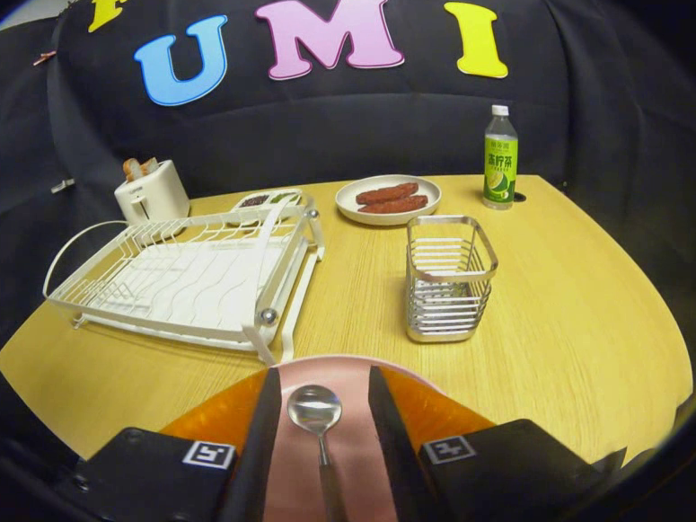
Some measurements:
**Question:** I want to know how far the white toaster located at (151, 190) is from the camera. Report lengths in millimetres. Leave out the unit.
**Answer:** 483

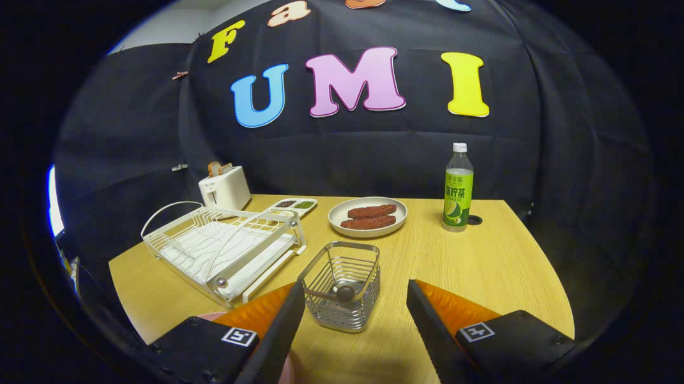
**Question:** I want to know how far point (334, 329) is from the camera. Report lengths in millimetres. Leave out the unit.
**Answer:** 208

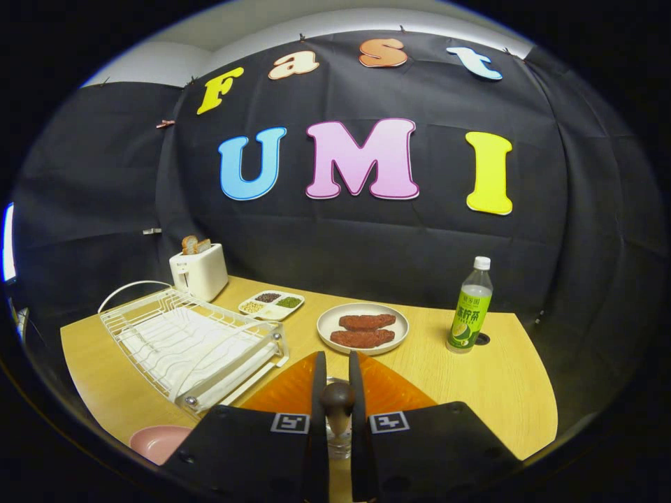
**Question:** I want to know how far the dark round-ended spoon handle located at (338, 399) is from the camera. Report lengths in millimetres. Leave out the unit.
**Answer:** 77

